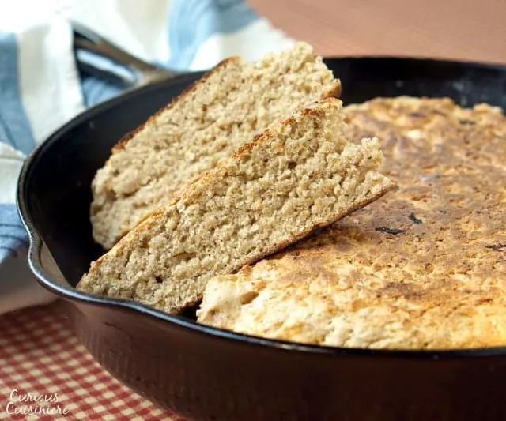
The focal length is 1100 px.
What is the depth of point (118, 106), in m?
0.493
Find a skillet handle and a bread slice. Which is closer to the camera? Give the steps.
Skillet handle: at (113, 60), depth ≈ 57.5 cm
Bread slice: at (243, 209), depth ≈ 37.6 cm
Comparison: 37.6 < 57.5
Answer: bread slice
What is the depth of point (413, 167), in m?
0.440
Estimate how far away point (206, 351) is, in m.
0.321
